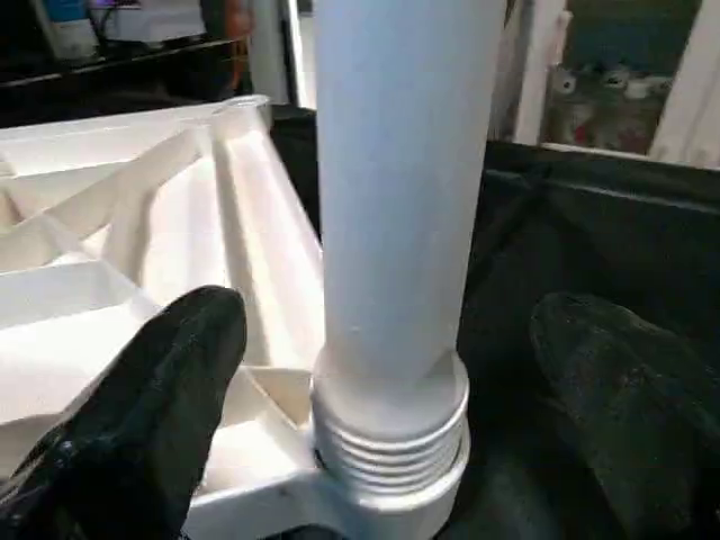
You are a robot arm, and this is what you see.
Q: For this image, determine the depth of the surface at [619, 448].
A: 8.1cm or so.
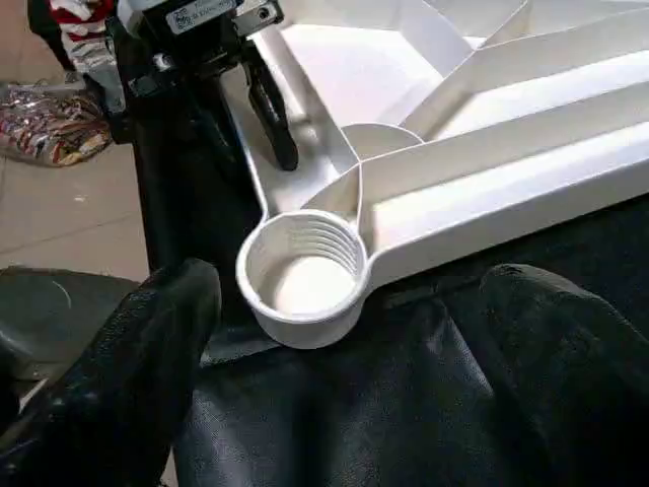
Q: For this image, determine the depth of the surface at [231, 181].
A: 22.3cm or so.
